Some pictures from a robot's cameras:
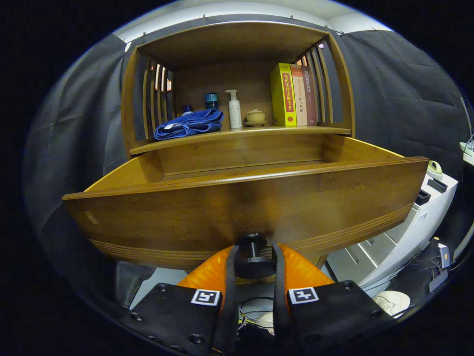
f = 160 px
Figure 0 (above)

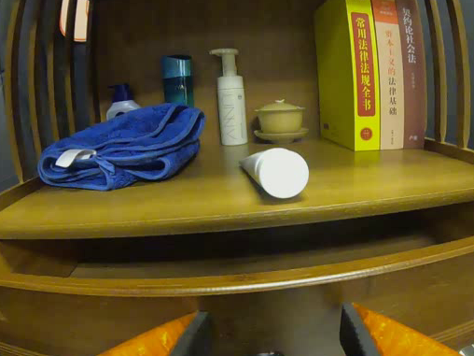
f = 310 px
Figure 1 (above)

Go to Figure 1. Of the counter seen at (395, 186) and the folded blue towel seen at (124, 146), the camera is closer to the counter.
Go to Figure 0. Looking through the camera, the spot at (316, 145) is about four hundred forty-three millimetres away.
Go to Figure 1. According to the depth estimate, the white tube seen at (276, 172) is two hundred twenty-seven millimetres from the camera.
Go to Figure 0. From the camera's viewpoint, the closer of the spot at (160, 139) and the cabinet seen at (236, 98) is the spot at (160, 139).
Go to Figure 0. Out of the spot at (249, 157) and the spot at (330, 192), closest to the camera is the spot at (330, 192).
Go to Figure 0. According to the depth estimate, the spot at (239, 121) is six hundred nineteen millimetres from the camera.
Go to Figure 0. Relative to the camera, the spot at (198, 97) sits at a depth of six hundred twelve millimetres.
